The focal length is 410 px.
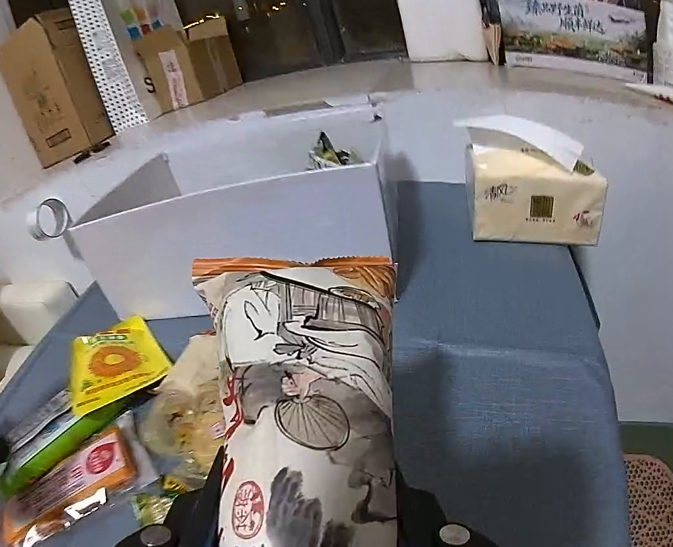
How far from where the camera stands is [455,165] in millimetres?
499

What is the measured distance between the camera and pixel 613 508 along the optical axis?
159mm

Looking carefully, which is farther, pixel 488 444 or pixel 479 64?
pixel 479 64

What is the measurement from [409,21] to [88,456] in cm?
86.7

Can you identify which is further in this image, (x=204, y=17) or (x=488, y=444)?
(x=204, y=17)

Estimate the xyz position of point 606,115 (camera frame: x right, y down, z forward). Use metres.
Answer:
(0.331, -0.212, 0.395)

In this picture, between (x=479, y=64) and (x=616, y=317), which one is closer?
(x=616, y=317)

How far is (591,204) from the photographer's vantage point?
0.330m

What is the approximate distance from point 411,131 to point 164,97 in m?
0.665

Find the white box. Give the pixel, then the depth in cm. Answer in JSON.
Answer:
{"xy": [241, 240], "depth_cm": 31.1}

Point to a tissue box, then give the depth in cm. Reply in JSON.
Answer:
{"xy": [533, 193], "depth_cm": 34.3}

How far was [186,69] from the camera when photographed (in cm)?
80.4

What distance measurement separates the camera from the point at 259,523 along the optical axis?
0.234ft

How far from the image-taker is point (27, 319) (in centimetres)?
82.2

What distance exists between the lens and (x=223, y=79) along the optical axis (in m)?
0.917

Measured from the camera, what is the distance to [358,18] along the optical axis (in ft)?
2.922

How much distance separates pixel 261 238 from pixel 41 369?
29.2 centimetres

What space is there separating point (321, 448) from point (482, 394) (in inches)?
7.40

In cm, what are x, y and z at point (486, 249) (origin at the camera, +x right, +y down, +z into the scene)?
(14.4, -2.7, 37.5)
